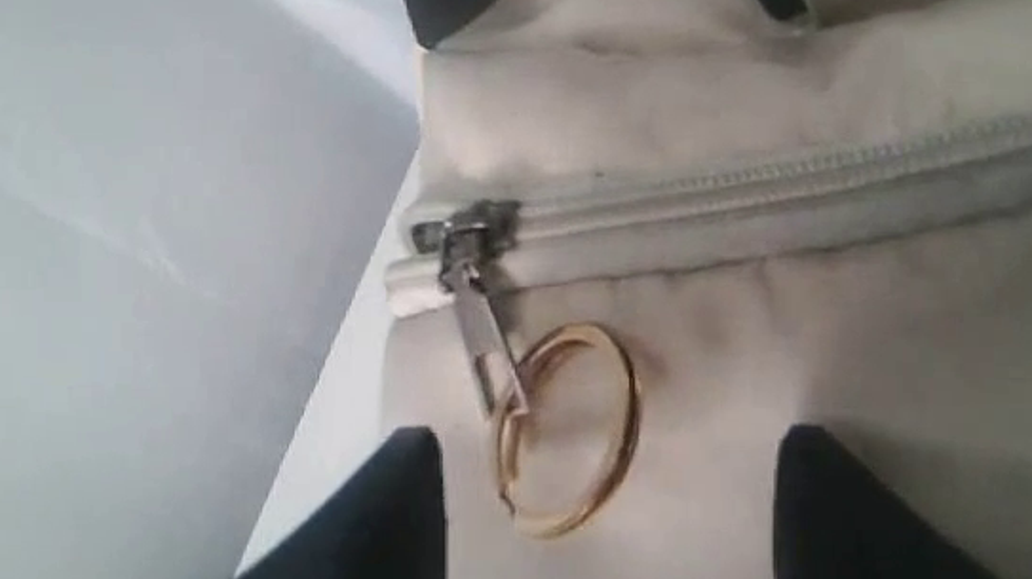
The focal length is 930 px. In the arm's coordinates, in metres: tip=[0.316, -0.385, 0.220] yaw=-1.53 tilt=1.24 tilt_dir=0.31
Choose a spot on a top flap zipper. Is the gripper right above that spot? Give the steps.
Top flap zipper: pixel (844, 185)
Where the gripper would land: (680, 542)
Gap right in the image: about 0.041 m
Gap up in the image: about 0.030 m
Image right, in the arm's axes = (cos(yaw), sin(yaw)) = (cos(-1.53), sin(-1.53)) = (0.041, -0.999)
Image up, in the arm's axes = (-sin(yaw), cos(yaw)) = (0.999, 0.041)
Move = gap right * image right + gap up * image up = 0.041 * (0.041, -0.999) + 0.030 * (0.999, 0.041) = (0.032, -0.040) m
New position = tip + move = (0.316, -0.385) + (0.032, -0.040) = (0.348, -0.425) m
Distance to move = sqrt(0.032^2 + (-0.040)^2) = 0.051 m
Lined up (within 0.02 m)? 0.051 >= 0.02, so no
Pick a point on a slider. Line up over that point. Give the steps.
Slider: pixel (466, 236)
Where the gripper would land: (680, 542)
Gap right in the image: about -0.013 m
Gap up in the image: about 0.042 m
Image right, in the arm's axes = (cos(yaw), sin(yaw)) = (cos(-1.53), sin(-1.53)) = (0.041, -0.999)
Image up, in the arm's axes = (-sin(yaw), cos(yaw)) = (0.999, 0.041)
Move = gap right * image right + gap up * image up = -0.013 * (0.041, -0.999) + 0.042 * (0.999, 0.041) = (0.041, 0.015) m
New position = tip + move = (0.316, -0.385) + (0.041, 0.015) = (0.357, -0.370) m
Distance to move = sqrt(0.041^2 + 0.015^2) = 0.044 m
Lined up before the move (within 0.02 m)? 0.044 >= 0.02, so no
